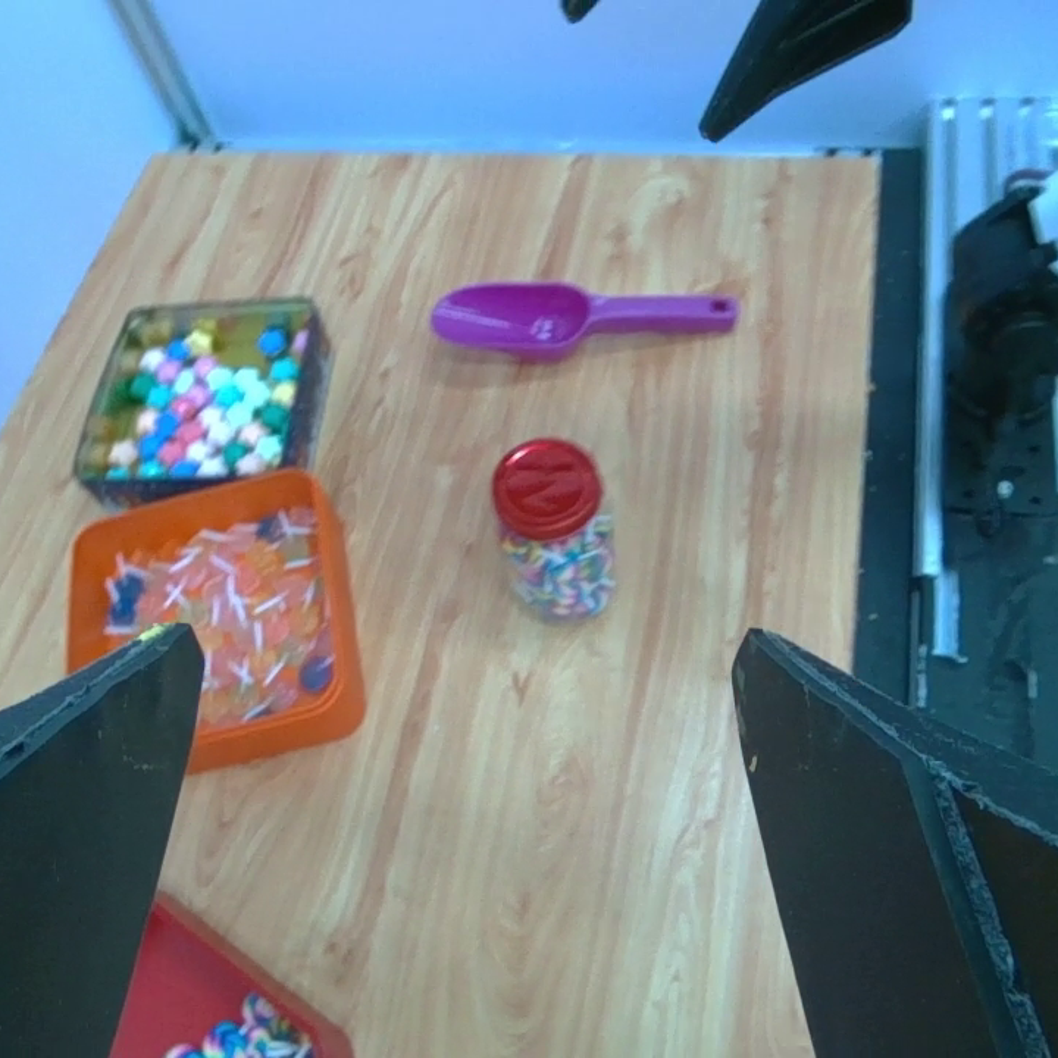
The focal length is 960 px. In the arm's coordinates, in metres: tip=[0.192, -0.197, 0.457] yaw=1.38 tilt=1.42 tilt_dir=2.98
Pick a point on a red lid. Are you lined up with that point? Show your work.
Red lid: at (545, 487)
Going straight down, the gripper lands at: (644, 980)
Gap right in the picture ≈ -0.026 m
Gap up in the picture ≈ 0.245 m
Picture right, in the arm's axes = (cos(yaw), sin(yaw)) = (cos(1.38), sin(1.38)) = (0.190, 0.982)
Picture up, in the arm's axes = (-sin(yaw), cos(yaw)) = (-0.982, 0.190)
Move = gap right × picture right + gap up × picture up = -0.026 × (0.190, 0.982) + 0.245 × (-0.982, 0.190) = (-0.246, 0.021) m
New position = tip + move = (0.192, -0.197) + (-0.246, 0.021) = (-0.054, -0.176) m
Length of the move = √((-0.246)² + 0.021²) = 0.247 m
Lined up (within 0.02 m)? 0.247 ≥ 0.02, so no
